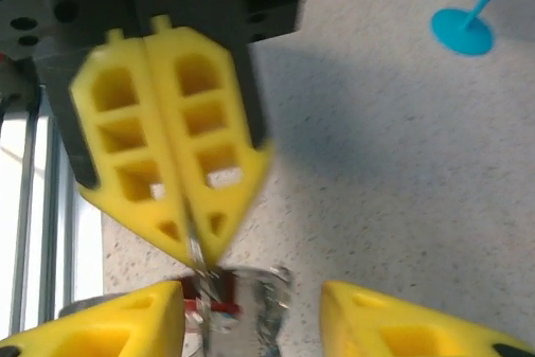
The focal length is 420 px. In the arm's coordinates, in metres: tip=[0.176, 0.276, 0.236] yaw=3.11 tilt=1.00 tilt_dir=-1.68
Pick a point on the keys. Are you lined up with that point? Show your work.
Keys: pixel (207, 324)
Going straight down, the gripper lands at: (241, 320)
Gap right in the picture: about -0.010 m
Gap up in the picture: about -0.001 m
Picture right, in the arm's axes = (cos(yaw), sin(yaw)) = (cos(3.11), sin(3.11)) = (-1.000, 0.032)
Picture up, in the arm's axes = (-sin(yaw), cos(yaw)) = (-0.032, -1.000)
Move = gap right * picture right + gap up * picture up = -0.010 * (-1.000, 0.032) + (-0.001) * (-0.032, -1.000) = (0.010, 0.001) m
Target = tip + move = (0.176, 0.276) + (0.010, 0.001) = (0.186, 0.277) m
Distance to move = sqrt(0.010^2 + 0.001^2) = 0.010 m
Lined up (within 0.02 m)? 0.010 < 0.02, so yes
